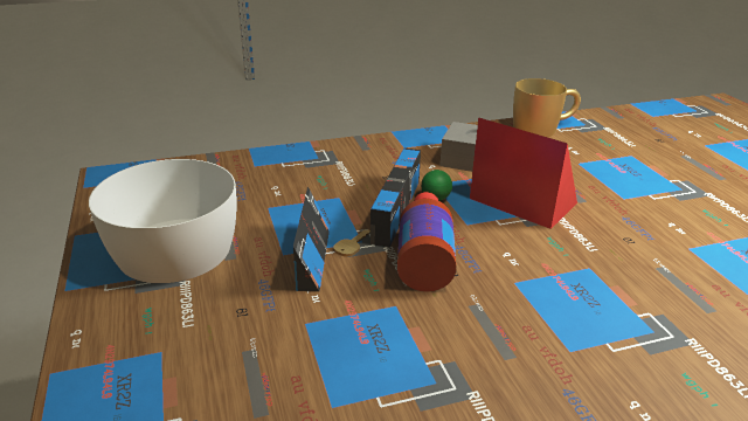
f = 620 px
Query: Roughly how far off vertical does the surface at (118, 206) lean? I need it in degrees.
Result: ~9°.
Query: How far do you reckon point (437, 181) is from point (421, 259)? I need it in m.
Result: ~0.177 meters.
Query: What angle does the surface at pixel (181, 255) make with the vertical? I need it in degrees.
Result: ~10°.
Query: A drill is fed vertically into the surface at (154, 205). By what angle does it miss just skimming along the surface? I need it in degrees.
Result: ~14°.
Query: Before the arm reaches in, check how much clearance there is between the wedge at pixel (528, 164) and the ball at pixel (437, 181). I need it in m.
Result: ~0.024 meters.
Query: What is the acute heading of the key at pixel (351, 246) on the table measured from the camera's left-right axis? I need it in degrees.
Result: ~55°.
